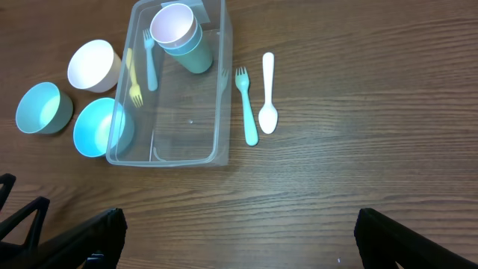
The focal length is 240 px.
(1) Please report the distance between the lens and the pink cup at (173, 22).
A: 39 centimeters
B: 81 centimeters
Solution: A: 39 centimeters
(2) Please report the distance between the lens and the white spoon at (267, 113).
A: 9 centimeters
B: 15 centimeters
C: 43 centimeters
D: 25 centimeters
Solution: C: 43 centimeters
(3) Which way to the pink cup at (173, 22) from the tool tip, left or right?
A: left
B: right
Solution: A: left
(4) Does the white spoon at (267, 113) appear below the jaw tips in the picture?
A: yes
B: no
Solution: B: no
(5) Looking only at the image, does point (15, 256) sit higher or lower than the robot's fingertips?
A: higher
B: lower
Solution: B: lower
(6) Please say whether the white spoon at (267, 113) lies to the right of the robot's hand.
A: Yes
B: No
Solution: A: Yes
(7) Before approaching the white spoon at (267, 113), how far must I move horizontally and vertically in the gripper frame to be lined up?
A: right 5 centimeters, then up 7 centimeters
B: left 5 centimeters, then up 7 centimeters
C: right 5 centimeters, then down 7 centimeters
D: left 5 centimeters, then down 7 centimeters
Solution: C: right 5 centimeters, then down 7 centimeters
